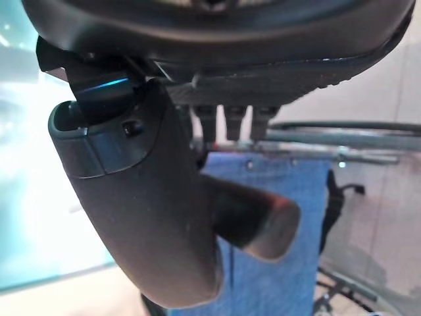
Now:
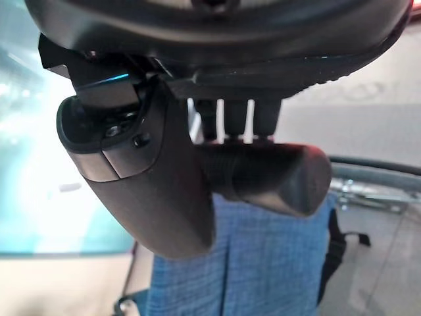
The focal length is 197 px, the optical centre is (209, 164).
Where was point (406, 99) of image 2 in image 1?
hidden
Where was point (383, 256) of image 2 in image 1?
[380, 202]
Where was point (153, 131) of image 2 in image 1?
on the gripper
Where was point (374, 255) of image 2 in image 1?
[372, 203]
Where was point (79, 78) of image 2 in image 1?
on the gripper
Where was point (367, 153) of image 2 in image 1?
[348, 110]
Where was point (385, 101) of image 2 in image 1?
hidden
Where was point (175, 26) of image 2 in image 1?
on the gripper
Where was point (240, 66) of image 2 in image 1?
on the gripper
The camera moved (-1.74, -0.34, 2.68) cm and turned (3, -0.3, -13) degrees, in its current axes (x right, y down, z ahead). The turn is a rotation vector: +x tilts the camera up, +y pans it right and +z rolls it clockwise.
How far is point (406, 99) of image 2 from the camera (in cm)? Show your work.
Match in image 1: hidden, so can't triangulate
Depth ≈ 58.0 cm
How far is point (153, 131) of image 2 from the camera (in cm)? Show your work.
Match in image 1: it moves with the camera, so can't triangulate
Depth ≈ 5.9 cm
